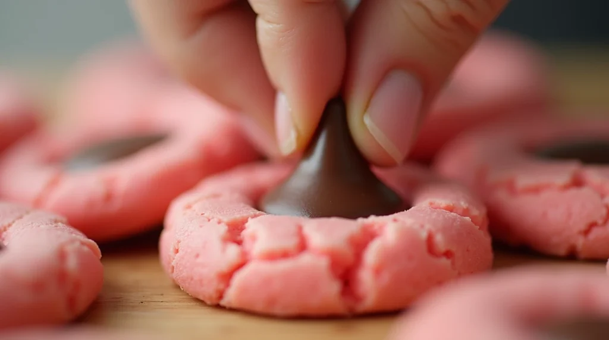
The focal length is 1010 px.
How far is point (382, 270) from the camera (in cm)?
13.9
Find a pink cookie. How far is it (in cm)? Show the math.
Location: (320, 246)
Opposite edges: (159, 251), (488, 244)
Size in the image = √((488 - 159)² + (251 - 244)²) = 329 px
Physical size ≈ 4.6 cm
Distance from the camera = focal length · physical size / size in the image = 1010 · 4.6 / 329 = 14.1 cm
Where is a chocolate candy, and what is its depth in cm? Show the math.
Location: (332, 177)
Opposite edges: (263, 198), (369, 166)
Size in the image = √((369 - 263)² + (198 - 166)²) = 111 px
Physical size ≈ 1.7 cm
Distance from the camera = focal length · physical size / size in the image = 1010 · 1.7 / 111 = 15.5 cm
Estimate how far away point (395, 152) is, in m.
0.158
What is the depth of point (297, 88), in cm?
15.6
